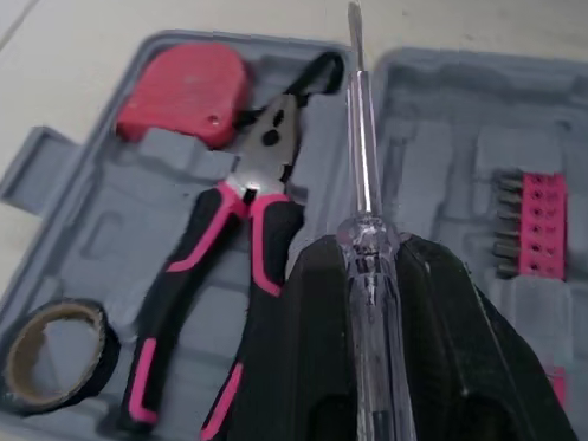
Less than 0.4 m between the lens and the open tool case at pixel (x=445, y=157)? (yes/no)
yes
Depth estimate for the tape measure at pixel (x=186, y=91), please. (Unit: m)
0.229 m.
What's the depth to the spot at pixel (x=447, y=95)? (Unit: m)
Estimated at 0.214 m.
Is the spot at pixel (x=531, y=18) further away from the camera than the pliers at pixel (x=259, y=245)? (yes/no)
yes
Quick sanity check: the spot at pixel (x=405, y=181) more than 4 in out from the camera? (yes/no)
yes
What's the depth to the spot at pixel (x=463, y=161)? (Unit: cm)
It's 19.3 cm away.
